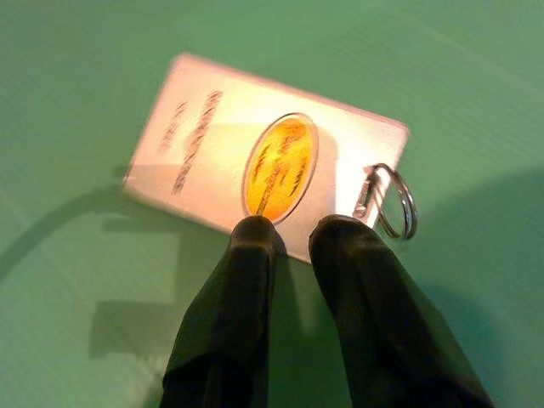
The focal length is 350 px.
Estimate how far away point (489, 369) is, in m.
0.094
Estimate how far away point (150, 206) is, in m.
0.114
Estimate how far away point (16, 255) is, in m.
0.116
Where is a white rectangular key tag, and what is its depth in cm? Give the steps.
Pixel: (263, 156)
Edge pixels: (244, 217), (291, 88)
Size in the image = √((291 - 244)² + (217 - 88)²) = 137 px
Actual size ≈ 4.6 cm
Distance from the camera = focal length · actual size / size in the image = 350 · 4.6 / 137 = 11.8 cm
